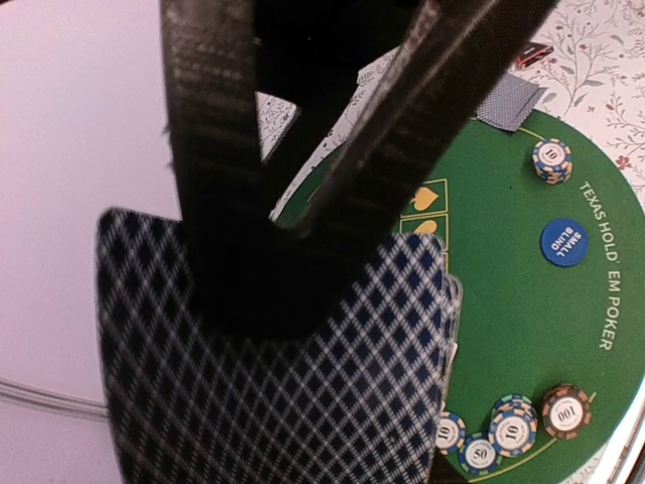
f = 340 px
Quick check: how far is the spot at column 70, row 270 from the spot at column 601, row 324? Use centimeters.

72.2 cm

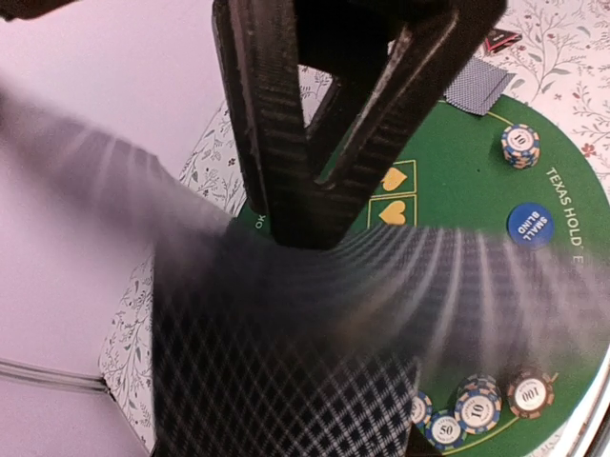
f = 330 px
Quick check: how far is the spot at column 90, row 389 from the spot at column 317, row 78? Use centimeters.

76.8 cm

